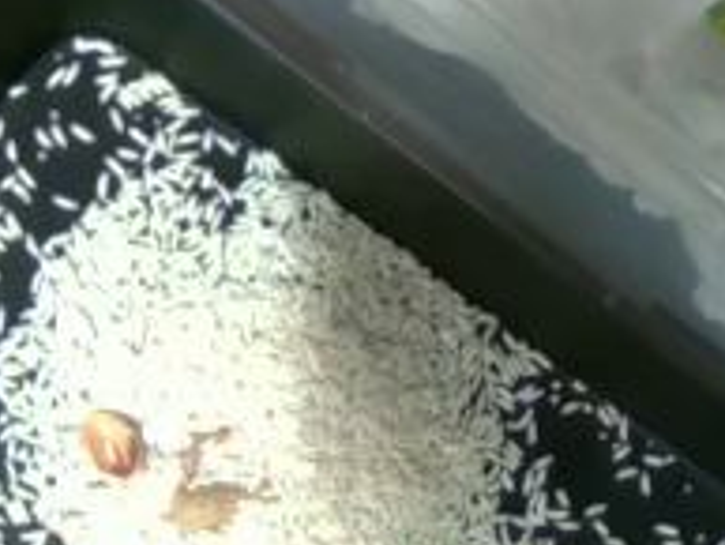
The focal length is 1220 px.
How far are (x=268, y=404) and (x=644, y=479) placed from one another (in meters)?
0.105

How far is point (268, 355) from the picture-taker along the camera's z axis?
32.1cm

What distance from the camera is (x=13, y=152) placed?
0.321m

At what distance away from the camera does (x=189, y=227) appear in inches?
12.76

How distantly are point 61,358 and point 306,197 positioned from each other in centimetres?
7.4

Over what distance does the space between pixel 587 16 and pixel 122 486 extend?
6.64 inches

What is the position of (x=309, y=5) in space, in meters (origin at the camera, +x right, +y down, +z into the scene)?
(-0.012, -0.067, 0.314)

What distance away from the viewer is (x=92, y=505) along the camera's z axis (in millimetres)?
309

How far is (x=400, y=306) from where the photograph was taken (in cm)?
32.9

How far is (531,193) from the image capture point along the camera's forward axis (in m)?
0.321

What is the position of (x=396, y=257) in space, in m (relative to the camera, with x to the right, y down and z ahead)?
(0.010, -0.004, 0.332)

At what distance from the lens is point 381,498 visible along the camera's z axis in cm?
32.0

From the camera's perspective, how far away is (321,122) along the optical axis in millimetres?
327

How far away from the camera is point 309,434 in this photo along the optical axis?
0.320 metres

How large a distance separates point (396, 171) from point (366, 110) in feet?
0.058

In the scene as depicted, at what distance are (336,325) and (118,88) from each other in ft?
0.271

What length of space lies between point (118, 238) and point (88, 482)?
6.1 centimetres

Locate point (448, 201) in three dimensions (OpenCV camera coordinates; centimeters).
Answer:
(2.4, -1.9, 32.9)
